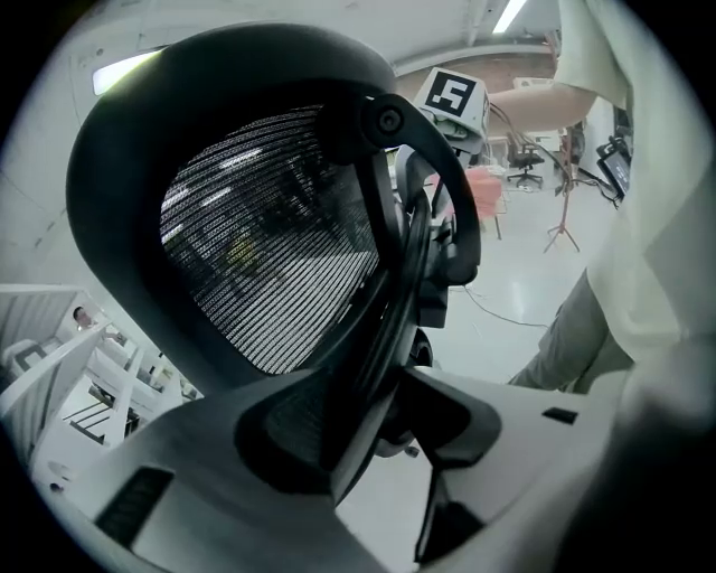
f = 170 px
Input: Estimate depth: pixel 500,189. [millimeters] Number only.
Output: 1153
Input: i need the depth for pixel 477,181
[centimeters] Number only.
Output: 119.5
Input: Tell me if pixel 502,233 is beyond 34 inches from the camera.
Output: Yes.
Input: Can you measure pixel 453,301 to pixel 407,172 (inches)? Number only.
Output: 48.8
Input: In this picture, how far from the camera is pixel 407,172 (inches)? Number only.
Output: 8.3
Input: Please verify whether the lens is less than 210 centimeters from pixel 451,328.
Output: Yes.
